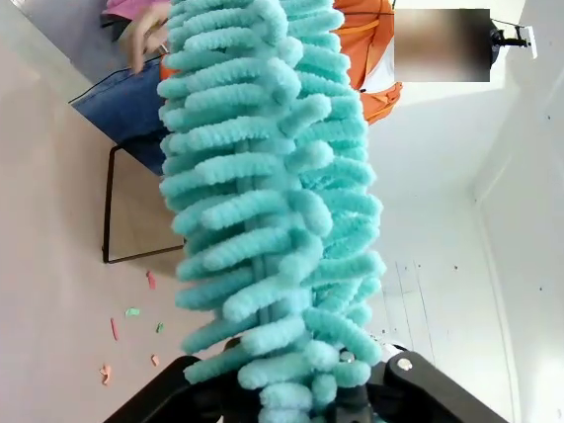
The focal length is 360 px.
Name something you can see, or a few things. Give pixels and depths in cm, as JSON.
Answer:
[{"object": "teal duster", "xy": [255, 161], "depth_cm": 9.8}]

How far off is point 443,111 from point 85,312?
2.897 m

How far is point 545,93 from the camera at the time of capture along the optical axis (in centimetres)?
191.0

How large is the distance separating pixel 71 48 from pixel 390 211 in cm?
385.4

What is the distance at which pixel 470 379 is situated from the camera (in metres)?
3.391

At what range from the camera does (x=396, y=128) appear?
2.908 metres

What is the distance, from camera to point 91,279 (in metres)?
0.467

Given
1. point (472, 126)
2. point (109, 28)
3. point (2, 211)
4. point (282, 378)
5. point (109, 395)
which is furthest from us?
point (472, 126)

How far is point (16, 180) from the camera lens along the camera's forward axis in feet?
1.186

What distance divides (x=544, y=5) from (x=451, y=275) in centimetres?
313.6

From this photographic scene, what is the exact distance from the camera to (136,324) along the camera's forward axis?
543 mm

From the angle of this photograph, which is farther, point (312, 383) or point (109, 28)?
point (109, 28)

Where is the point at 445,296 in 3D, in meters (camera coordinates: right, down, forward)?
(1.925, 0.990, 3.800)

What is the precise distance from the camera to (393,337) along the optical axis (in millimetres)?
3869

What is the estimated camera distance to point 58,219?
16.87 inches

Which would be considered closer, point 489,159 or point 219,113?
point 219,113

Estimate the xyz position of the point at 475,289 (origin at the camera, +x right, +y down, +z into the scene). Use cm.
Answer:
(227.7, 89.4, 370.2)

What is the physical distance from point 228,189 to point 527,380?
4162 millimetres
